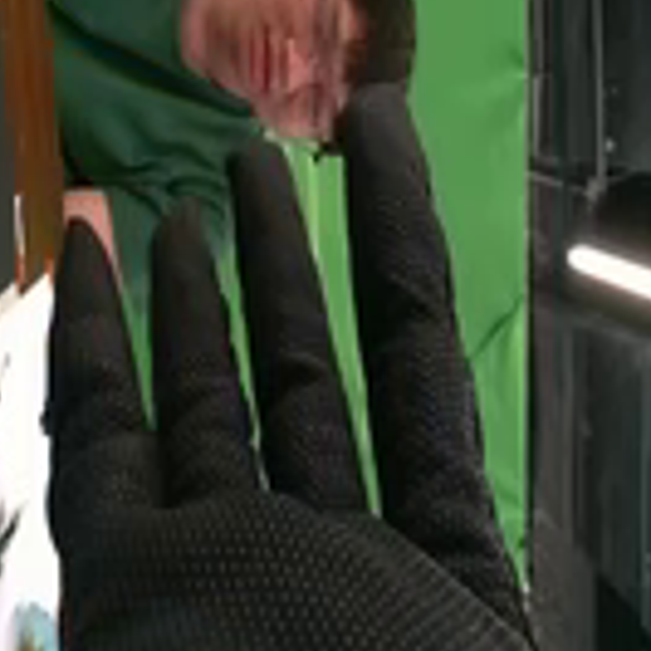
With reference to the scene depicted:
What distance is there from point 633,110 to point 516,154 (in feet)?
4.40

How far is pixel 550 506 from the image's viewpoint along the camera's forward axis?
3.96 meters

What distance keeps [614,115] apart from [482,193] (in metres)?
1.51

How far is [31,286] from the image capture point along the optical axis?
1.291 feet

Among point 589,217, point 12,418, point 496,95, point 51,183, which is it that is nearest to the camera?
point 12,418

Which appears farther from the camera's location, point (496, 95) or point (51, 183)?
point (496, 95)

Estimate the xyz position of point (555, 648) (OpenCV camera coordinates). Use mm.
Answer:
(1620, 1293, 4254)

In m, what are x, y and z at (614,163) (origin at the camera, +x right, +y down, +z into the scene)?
(1.419, -0.458, 2.915)

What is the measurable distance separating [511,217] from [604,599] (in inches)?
98.91

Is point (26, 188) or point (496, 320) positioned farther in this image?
point (496, 320)

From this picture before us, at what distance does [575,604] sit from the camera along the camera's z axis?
3988 millimetres

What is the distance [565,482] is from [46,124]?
3.78 m

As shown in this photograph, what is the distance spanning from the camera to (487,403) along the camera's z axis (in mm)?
1889

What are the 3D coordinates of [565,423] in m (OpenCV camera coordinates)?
(1.470, 0.335, 3.668)

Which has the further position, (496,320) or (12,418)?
(496,320)

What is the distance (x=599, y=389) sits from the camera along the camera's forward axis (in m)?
3.32

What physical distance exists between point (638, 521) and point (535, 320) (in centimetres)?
94.5

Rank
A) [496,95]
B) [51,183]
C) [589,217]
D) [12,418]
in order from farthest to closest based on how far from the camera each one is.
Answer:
[589,217] > [496,95] > [51,183] > [12,418]

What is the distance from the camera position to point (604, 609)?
12.195 feet

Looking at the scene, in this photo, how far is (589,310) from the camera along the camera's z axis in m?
3.32

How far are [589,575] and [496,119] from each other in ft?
8.78

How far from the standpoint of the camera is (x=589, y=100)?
3.01m

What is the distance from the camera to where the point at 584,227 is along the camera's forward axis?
3.22m
